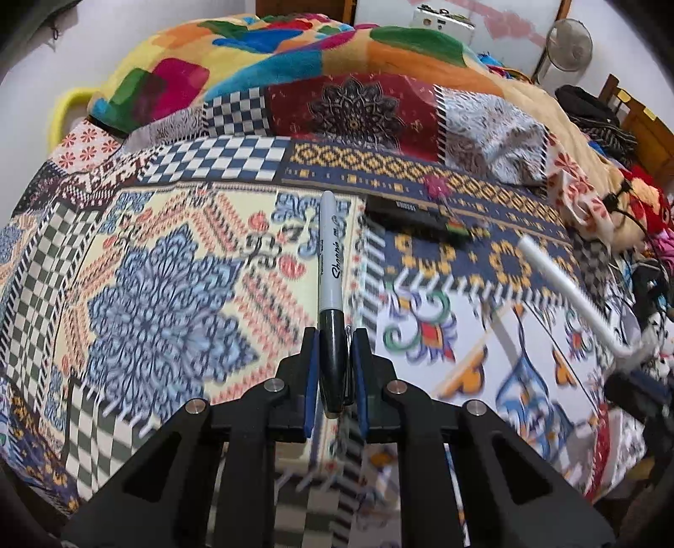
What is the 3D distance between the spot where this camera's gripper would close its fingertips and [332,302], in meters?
0.020

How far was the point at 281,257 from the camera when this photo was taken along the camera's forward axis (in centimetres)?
14.5

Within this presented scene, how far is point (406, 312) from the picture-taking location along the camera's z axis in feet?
0.442

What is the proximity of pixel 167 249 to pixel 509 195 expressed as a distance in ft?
0.921

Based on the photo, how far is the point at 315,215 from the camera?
0.527 ft

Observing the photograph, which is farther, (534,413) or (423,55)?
(423,55)

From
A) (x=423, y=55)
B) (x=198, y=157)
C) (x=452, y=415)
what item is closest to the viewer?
(x=452, y=415)

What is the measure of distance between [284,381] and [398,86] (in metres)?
0.301

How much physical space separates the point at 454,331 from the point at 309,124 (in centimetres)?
27.4

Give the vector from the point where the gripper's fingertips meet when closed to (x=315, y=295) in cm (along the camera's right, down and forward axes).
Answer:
(-1.1, -2.2, 0.5)

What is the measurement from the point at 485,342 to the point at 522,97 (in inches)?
13.85

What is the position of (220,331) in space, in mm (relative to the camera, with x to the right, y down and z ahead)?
(-60, 31, 123)

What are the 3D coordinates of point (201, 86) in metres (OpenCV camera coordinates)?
(-0.213, -0.291, 0.289)

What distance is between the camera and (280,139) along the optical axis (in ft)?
0.651

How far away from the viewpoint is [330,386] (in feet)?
0.352

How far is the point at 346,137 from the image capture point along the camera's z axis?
0.279 metres

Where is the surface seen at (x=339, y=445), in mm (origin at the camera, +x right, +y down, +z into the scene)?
(1, 81, 101)

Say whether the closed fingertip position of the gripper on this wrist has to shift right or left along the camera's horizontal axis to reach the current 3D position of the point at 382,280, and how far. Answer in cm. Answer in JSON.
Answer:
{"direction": "right", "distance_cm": 2.5}

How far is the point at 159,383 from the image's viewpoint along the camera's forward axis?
10.4 cm

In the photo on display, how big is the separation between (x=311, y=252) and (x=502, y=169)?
252 mm

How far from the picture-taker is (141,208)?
162mm

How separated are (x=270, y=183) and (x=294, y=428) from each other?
15.7cm

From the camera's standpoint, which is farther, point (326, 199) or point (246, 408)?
point (326, 199)

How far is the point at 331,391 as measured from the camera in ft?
0.351

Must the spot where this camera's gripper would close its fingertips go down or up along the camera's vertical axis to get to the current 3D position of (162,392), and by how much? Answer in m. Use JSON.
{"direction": "down", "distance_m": 0.029}

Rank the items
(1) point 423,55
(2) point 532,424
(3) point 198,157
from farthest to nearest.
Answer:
(1) point 423,55 → (3) point 198,157 → (2) point 532,424

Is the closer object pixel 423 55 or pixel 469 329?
pixel 469 329
